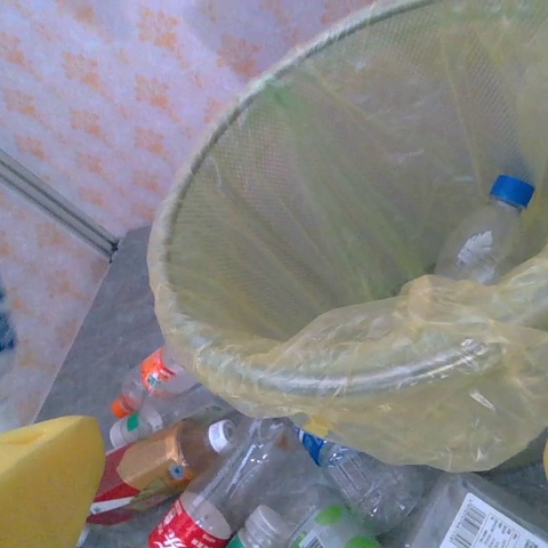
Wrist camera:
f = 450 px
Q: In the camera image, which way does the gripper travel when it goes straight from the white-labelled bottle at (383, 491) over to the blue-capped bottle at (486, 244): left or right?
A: right
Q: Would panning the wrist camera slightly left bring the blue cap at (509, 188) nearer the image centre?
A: no
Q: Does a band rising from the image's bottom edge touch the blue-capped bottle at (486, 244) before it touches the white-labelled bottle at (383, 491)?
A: no
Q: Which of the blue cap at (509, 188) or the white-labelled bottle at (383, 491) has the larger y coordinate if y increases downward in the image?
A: the white-labelled bottle
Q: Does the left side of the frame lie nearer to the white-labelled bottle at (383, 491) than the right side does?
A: no
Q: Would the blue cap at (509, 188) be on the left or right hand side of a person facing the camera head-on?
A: left
